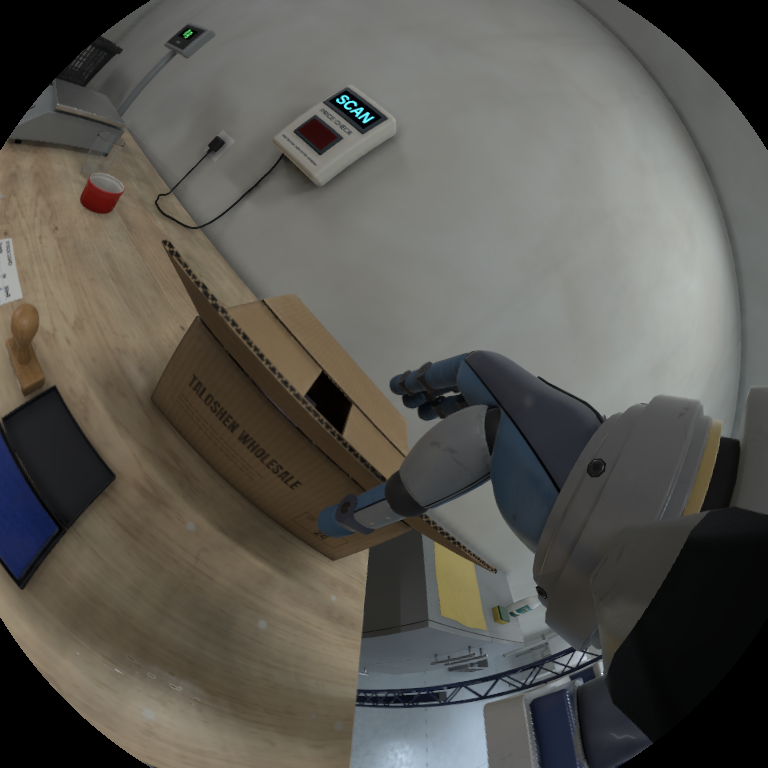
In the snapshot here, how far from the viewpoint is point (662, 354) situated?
600 mm

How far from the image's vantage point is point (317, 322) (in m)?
0.425

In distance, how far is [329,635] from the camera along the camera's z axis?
0.213 m

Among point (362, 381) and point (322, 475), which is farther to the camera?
point (362, 381)

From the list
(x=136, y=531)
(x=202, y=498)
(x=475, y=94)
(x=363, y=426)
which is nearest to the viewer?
(x=136, y=531)

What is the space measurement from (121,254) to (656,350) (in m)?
1.423

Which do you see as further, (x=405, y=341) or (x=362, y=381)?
(x=405, y=341)

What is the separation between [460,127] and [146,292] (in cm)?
73.6

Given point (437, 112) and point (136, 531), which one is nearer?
point (136, 531)

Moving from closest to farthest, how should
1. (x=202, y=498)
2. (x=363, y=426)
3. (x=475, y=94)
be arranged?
1. (x=202, y=498)
2. (x=363, y=426)
3. (x=475, y=94)

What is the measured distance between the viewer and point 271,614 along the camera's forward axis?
18.8 cm

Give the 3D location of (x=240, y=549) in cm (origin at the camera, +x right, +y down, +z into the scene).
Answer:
(-15.0, 17.3, 21.9)

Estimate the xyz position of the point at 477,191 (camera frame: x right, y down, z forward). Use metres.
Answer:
(0.216, -0.444, 0.489)

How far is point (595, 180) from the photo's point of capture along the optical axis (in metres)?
0.430

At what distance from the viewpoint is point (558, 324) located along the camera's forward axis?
0.597m

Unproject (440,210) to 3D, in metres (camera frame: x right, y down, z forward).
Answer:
(0.127, -0.390, 0.514)

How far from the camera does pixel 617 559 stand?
1.8 cm

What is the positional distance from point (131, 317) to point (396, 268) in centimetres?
52.0

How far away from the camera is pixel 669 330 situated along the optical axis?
565 mm

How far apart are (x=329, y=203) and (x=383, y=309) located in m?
0.285

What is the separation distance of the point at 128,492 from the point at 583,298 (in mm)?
930

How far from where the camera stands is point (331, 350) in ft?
1.317

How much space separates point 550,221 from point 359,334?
22.36 inches
